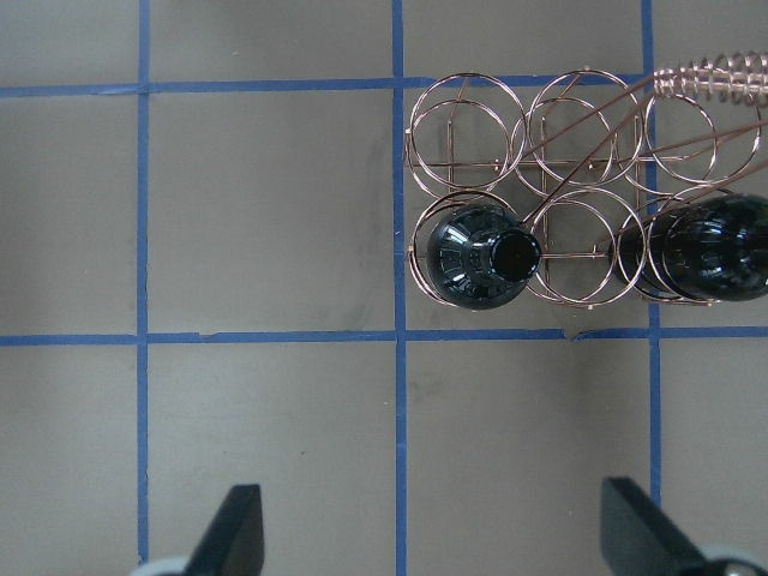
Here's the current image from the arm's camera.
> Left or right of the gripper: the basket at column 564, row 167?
Easy: right.
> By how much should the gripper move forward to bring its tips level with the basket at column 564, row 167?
The basket at column 564, row 167 is 375 mm ahead.
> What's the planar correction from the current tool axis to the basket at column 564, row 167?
Shift 154 mm to the right and 138 mm up.
